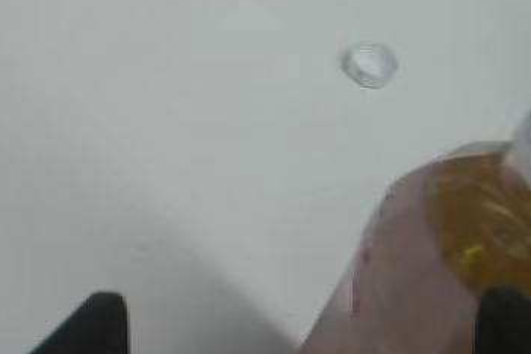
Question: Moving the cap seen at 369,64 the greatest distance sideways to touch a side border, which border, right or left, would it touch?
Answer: left

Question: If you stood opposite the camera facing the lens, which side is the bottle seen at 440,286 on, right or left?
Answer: left

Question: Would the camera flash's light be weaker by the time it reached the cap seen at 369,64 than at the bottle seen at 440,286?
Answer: yes

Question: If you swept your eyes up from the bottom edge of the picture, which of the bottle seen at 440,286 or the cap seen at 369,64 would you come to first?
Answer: the bottle

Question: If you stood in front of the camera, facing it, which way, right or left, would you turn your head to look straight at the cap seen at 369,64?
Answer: left

